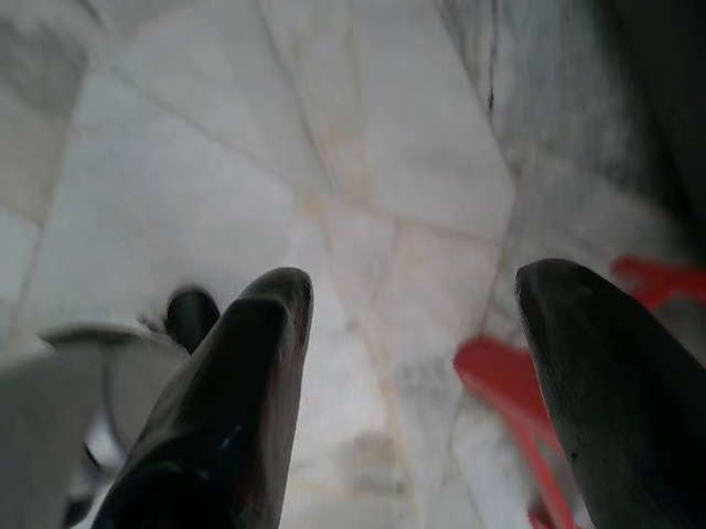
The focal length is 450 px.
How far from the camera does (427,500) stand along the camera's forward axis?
26.68 inches

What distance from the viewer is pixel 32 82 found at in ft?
1.935

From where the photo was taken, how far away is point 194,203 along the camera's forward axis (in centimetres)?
61.8

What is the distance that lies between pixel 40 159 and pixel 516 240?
681mm

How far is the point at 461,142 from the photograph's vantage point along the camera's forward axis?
66.7 centimetres

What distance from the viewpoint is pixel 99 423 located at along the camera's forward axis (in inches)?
9.99

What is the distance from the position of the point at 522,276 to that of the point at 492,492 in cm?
71.1

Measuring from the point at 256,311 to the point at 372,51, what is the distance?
656 millimetres

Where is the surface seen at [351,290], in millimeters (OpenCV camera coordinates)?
(-2, 43, 651)

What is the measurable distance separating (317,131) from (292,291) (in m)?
0.589

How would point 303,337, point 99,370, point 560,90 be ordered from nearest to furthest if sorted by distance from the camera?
point 303,337 < point 99,370 < point 560,90

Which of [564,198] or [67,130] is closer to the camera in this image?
[67,130]

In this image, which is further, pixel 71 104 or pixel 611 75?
pixel 611 75

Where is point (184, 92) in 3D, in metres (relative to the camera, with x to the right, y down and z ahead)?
(-0.232, -0.233, 0.614)

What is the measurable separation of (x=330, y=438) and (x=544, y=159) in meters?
0.532

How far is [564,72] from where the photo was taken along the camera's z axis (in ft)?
2.266

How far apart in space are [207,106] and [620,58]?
25.43 inches

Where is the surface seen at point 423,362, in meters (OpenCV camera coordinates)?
(0.105, 0.151, 0.667)

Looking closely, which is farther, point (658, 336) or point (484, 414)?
point (484, 414)

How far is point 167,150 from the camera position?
0.612 metres

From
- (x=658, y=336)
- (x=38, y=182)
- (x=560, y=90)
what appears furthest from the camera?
(x=560, y=90)

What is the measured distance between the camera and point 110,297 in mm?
610

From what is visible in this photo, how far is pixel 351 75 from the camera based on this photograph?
0.644 m
